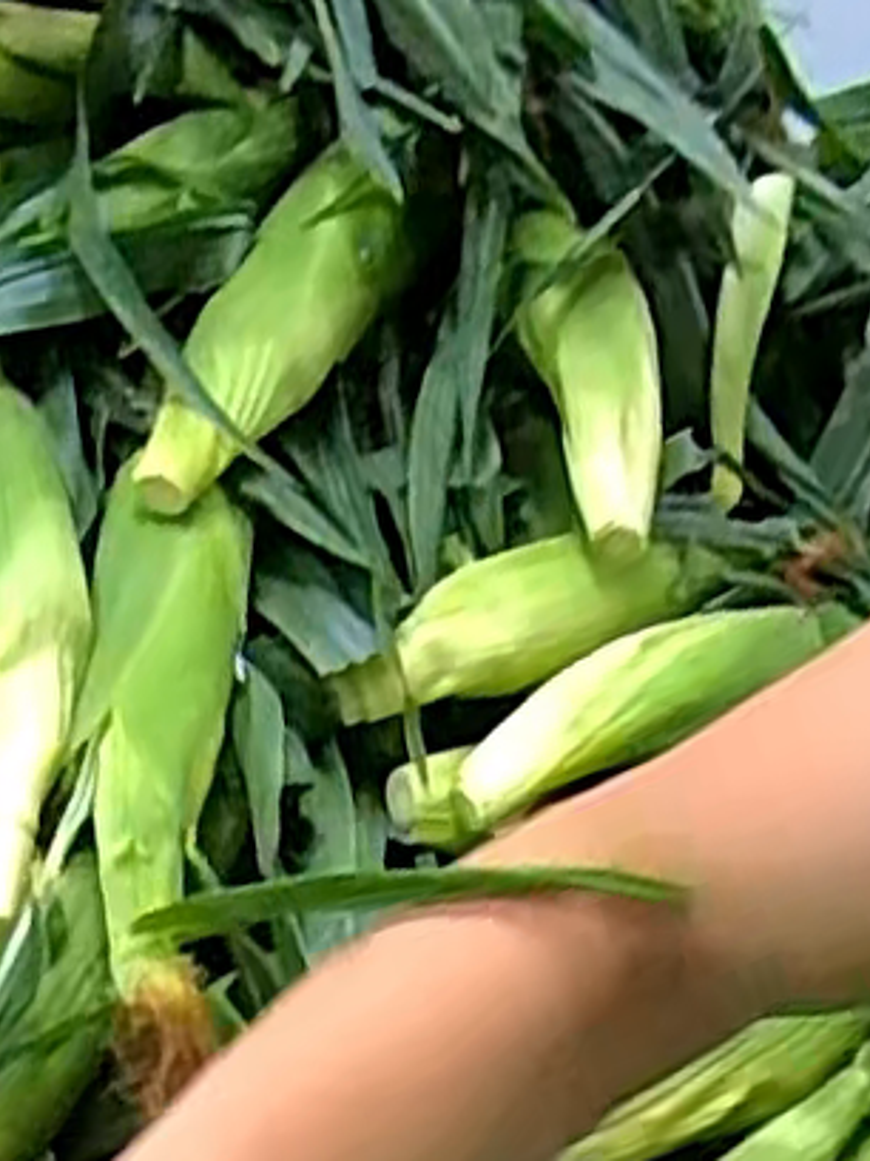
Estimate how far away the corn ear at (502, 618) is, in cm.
68.3
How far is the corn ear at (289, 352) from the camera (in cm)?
70.7
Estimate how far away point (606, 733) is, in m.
0.646
